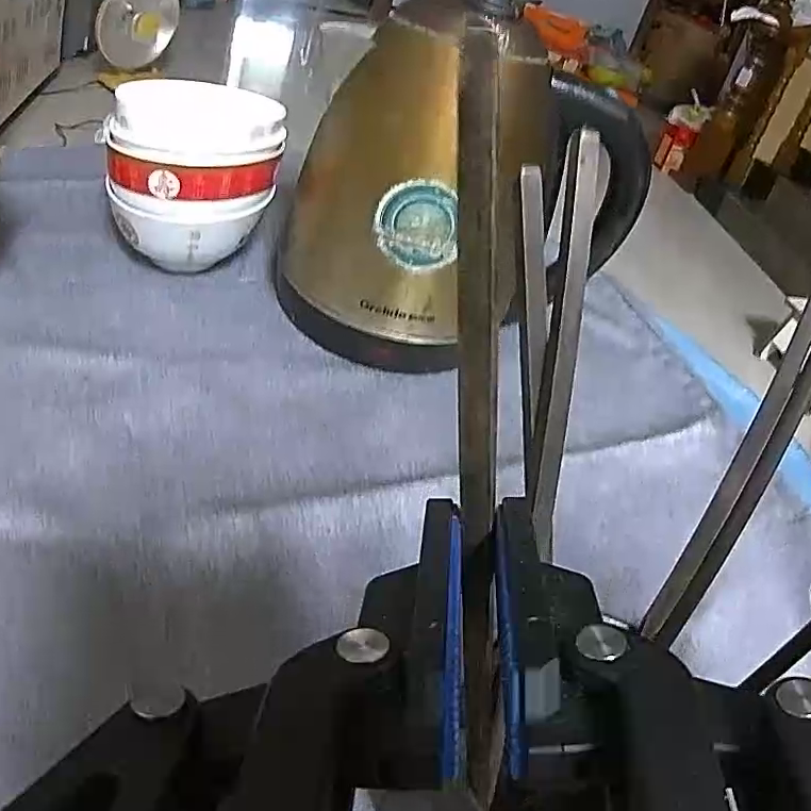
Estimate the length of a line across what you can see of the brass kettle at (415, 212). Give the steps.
Real size ≈ 21.8 cm
Edges: (294, 323), (565, 75)
Size in the image = sqrt((565 - 294)^2 + (323 - 75)^2) = 367 px
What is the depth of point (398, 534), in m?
0.303
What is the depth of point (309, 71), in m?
2.793
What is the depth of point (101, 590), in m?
0.229
